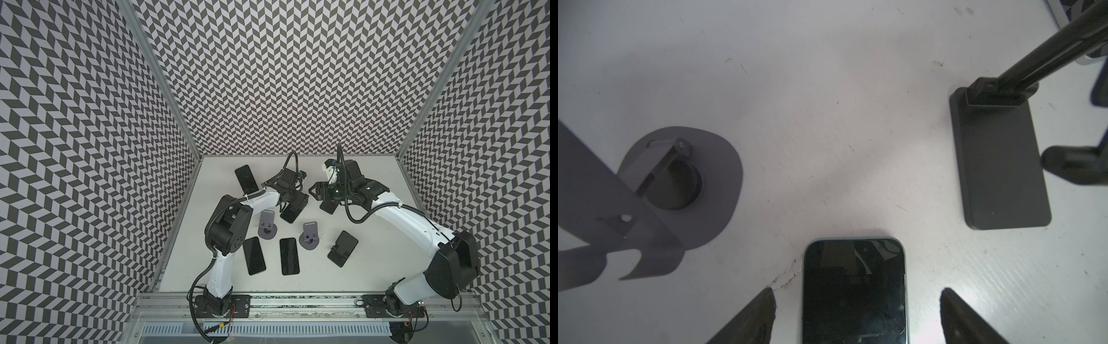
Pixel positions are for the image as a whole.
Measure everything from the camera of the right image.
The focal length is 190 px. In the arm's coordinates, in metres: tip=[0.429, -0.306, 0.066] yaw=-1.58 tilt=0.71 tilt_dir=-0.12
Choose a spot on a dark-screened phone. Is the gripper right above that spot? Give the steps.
Dark-screened phone: at (853, 291)
Spot straight below the gripper: (843, 274)
Offset right in the picture ≈ 0.008 m
Offset up in the picture ≈ -0.011 m
Picture right, in the arm's axes = (cos(yaw), sin(yaw)) = (cos(-1.58), sin(-1.58)) = (-0.009, -1.000)
Picture up, in the arm's axes = (-sin(yaw), cos(yaw)) = (1.000, -0.009)
Move = offset right × picture right + offset up × picture up = 0.008 × (-0.009, -1.000) + (-0.011) × (1.000, -0.009) = (-0.011, -0.008) m
Goal = tip + move = (0.429, -0.306) + (-0.011, -0.008) = (0.418, -0.314) m
Length of the move = √((-0.011)² + (-0.008)²) = 0.014 m
Lined up (within 0.02 m)? 0.014 < 0.02, so yes
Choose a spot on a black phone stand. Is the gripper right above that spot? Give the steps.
Black phone stand: at (997, 161)
Spot straight below the gripper: (843, 274)
Offset right in the picture ≈ 0.131 m
Offset up in the picture ≈ 0.081 m
Picture right, in the arm's axes = (cos(yaw), sin(yaw)) = (cos(-1.58), sin(-1.58)) = (-0.009, -1.000)
Picture up, in the arm's axes = (-sin(yaw), cos(yaw)) = (1.000, -0.009)
Move = offset right × picture right + offset up × picture up = 0.131 × (-0.009, -1.000) + 0.081 × (1.000, -0.009) = (0.080, -0.132) m
Goal = tip + move = (0.429, -0.306) + (0.080, -0.132) = (0.509, -0.438) m
Length of the move = √(0.080² + (-0.132)²) = 0.154 m
Lined up (within 0.02 m)? 0.154 ≥ 0.02, so no
